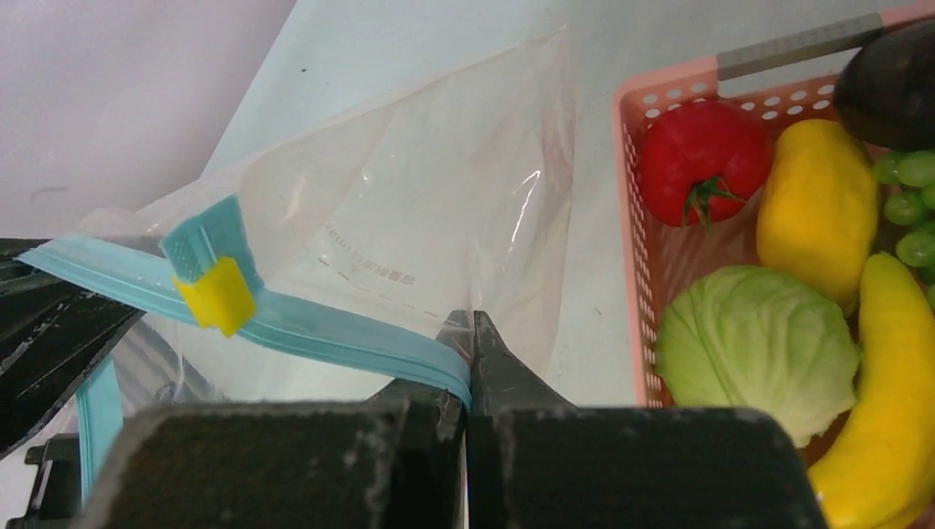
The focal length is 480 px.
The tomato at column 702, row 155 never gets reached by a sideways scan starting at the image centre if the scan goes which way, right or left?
Left.
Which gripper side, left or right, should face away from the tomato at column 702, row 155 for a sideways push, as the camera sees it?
Left.
